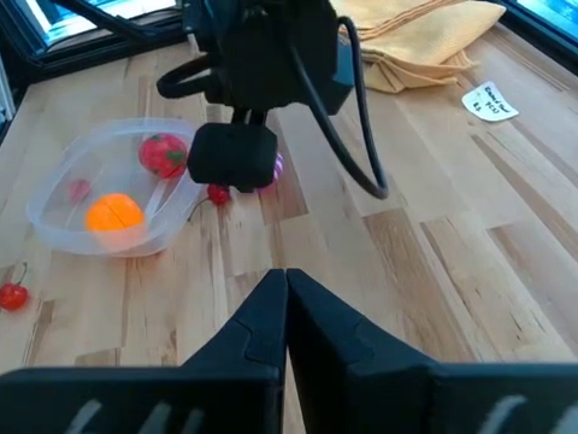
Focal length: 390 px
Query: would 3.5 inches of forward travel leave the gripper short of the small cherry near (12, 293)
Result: yes
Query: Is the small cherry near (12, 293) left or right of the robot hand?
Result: left
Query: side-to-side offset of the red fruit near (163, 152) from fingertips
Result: left by 4.2 inches
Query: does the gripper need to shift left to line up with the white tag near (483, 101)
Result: no
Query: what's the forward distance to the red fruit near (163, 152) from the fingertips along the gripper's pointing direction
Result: 12.7 inches
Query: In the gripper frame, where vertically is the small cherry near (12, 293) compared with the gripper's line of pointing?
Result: down by 5.4 inches
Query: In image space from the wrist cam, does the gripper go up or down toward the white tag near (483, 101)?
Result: up
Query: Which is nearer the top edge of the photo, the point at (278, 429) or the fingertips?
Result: the fingertips
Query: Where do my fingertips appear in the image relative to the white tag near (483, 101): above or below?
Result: below
